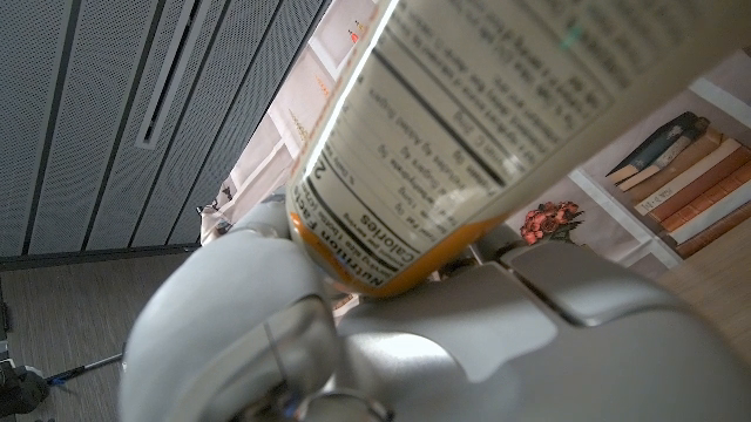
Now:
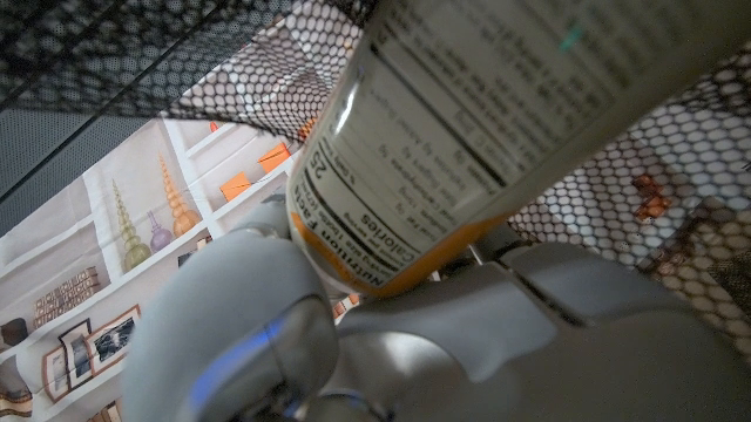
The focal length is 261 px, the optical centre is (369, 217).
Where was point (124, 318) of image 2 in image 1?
hidden
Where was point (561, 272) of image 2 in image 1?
on the gripper
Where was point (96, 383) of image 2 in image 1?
hidden
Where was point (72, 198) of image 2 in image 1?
[265, 131]
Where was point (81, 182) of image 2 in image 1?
[268, 117]
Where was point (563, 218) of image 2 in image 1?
out of view
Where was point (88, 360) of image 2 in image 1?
hidden
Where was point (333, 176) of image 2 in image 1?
moved
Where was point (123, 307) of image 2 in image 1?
hidden
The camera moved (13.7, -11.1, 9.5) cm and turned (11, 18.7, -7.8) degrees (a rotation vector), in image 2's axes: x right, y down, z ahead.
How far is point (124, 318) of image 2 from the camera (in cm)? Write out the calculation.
Match in image 1: hidden, so can't triangulate
Depth: about 48.8 cm
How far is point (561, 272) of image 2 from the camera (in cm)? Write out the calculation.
Match in image 1: it moves with the camera, so can't triangulate
Depth: about 6.2 cm
